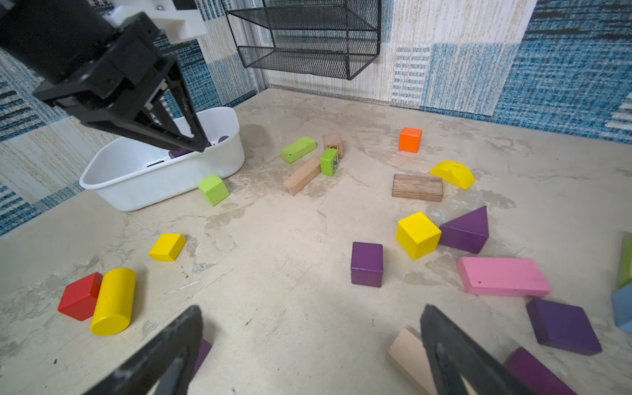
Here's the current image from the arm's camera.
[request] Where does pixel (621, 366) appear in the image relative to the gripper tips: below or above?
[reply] In the image, pixel (621, 366) is below the gripper tips.
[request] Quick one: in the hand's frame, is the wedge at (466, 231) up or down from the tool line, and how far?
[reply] In the end effector's frame, the vertical correction needed to align with the wedge at (466, 231) is 0.039 m down.
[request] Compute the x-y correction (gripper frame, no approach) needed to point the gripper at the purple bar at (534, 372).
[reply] The sideways and vertical offset from the gripper's axis to the purple bar at (534, 372) is 0.153 m to the right and 0.083 m down.
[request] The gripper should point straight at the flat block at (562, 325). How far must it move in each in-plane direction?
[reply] The alignment correction needed for the flat block at (562, 325) in the end effector's frame is 0.190 m to the right and 0.070 m down.
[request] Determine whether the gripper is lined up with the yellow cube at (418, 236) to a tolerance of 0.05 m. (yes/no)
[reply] No
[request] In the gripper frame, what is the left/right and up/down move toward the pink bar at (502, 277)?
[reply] The alignment correction needed for the pink bar at (502, 277) in the gripper frame is 0.169 m to the right and 0.062 m down.
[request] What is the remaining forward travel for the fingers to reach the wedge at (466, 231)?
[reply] In the gripper's forward direction, the gap from the tips to the wedge at (466, 231) measures 0.120 m.
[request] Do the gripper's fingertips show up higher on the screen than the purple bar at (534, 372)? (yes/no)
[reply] Yes.
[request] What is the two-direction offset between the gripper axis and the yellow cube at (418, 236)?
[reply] Aligning the claw with the yellow cube at (418, 236) in the gripper frame takes 0.105 m to the right and 0.045 m down.
